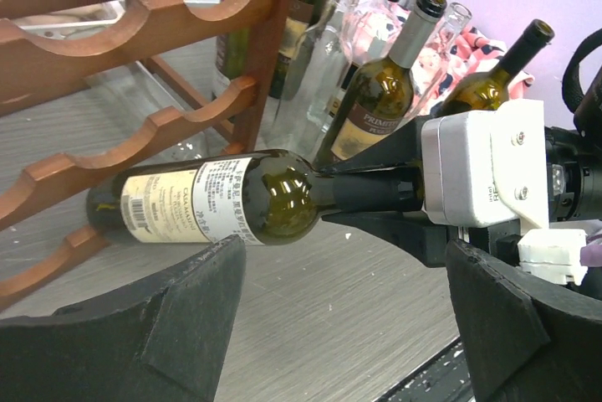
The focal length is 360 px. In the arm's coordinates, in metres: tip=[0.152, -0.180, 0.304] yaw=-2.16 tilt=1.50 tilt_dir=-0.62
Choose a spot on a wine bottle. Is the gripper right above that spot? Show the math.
Wine bottle: pixel (257, 196)
Spot straight below the gripper: (243, 375)
Gap right in the image ≈ -0.033 m, ignoring height (the point only appears right of the landing spot because of the viewpoint)
Gap up in the image ≈ 0.076 m
Image right, in the arm's axes = (cos(yaw), sin(yaw)) = (cos(-2.16), sin(-2.16)) = (-0.556, -0.831)
Image up, in the arm's axes = (-sin(yaw), cos(yaw)) = (0.831, -0.556)
Move = gap right × image right + gap up × image up = -0.033 × (-0.556, -0.831) + 0.076 × (0.831, -0.556) = (0.082, -0.015) m
Goal = tip + move = (0.152, -0.180) + (0.082, -0.015) = (0.234, -0.195) m
Distance to move = √(0.082² + (-0.015)²) = 0.083 m
Lined up (within 0.02 m)? 0.083 ≥ 0.02, so no
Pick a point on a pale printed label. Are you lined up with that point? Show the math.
Pale printed label: pixel (181, 205)
Spot straight below the gripper: (243, 375)
Gap right in the image ≈ -0.084 m
Gap up in the image ≈ 0.084 m
Image right, in the arm's axes = (cos(yaw), sin(yaw)) = (cos(-2.16), sin(-2.16)) = (-0.556, -0.831)
Image up, in the arm's axes = (-sin(yaw), cos(yaw)) = (0.831, -0.556)
Move = gap right × image right + gap up × image up = -0.084 × (-0.556, -0.831) + 0.084 × (0.831, -0.556) = (0.117, 0.023) m
Goal = tip + move = (0.152, -0.180) + (0.117, 0.023) = (0.269, -0.157) m
Distance to move = √(0.117² + 0.023²) = 0.119 m
Lined up (within 0.02 m)? 0.119 ≥ 0.02, so no
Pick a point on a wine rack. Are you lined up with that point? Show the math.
Wine rack: pixel (48, 64)
Spot straight below the gripper: (243, 375)
Gap right in the image ≈ -0.163 m
Gap up in the image ≈ 0.111 m
Image right, in the arm's axes = (cos(yaw), sin(yaw)) = (cos(-2.16), sin(-2.16)) = (-0.556, -0.831)
Image up, in the arm's axes = (-sin(yaw), cos(yaw)) = (0.831, -0.556)
Move = gap right × image right + gap up × image up = -0.163 × (-0.556, -0.831) + 0.111 × (0.831, -0.556) = (0.183, 0.074) m
Goal = tip + move = (0.152, -0.180) + (0.183, 0.074) = (0.335, -0.106) m
Distance to move = √(0.183² + 0.074²) = 0.197 m
Lined up (within 0.02 m)? 0.197 ≥ 0.02, so no
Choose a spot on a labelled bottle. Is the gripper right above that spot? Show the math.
Labelled bottle: pixel (377, 100)
Spot straight below the gripper: (243, 375)
Gap right in the image ≈ 0.072 m
Gap up in the image ≈ 0.242 m
Image right, in the arm's axes = (cos(yaw), sin(yaw)) = (cos(-2.16), sin(-2.16)) = (-0.556, -0.831)
Image up, in the arm's axes = (-sin(yaw), cos(yaw)) = (0.831, -0.556)
Move = gap right × image right + gap up × image up = 0.072 × (-0.556, -0.831) + 0.242 × (0.831, -0.556) = (0.161, -0.194) m
Goal = tip + move = (0.152, -0.180) + (0.161, -0.194) = (0.313, -0.374) m
Distance to move = √(0.161² + (-0.194)²) = 0.252 m
Lined up (within 0.02 m)? 0.252 ≥ 0.02, so no
